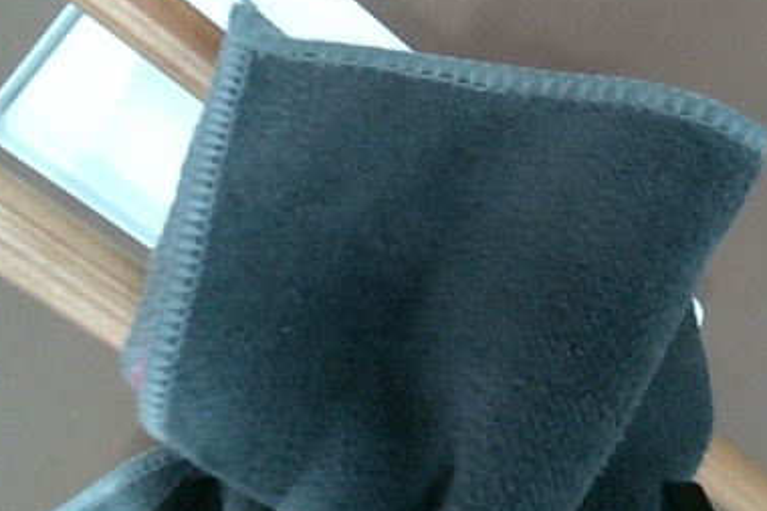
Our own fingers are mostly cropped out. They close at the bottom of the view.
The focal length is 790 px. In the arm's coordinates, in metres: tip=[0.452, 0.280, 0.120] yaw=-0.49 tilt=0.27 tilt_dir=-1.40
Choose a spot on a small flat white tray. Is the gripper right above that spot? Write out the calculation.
Small flat white tray: pixel (85, 97)
Going straight down, the gripper lands at: (443, 500)
Offset right in the image ≈ -0.099 m
Offset up in the image ≈ 0.069 m
Image right, in the arm's axes = (cos(yaw), sin(yaw)) = (cos(-0.49), sin(-0.49)) = (0.882, -0.471)
Image up, in the arm's axes = (-sin(yaw), cos(yaw)) = (0.471, 0.882)
Move = offset right * image right + offset up * image up = -0.099 * (0.882, -0.471) + 0.069 * (0.471, 0.882) = (-0.055, 0.107) m
Goal = tip + move = (0.452, 0.280) + (-0.055, 0.107) = (0.397, 0.387) m
Length of the move = sqrt((-0.055)^2 + 0.107^2) = 0.120 m
Lined up (within 0.02 m)? 0.120 >= 0.02, so no
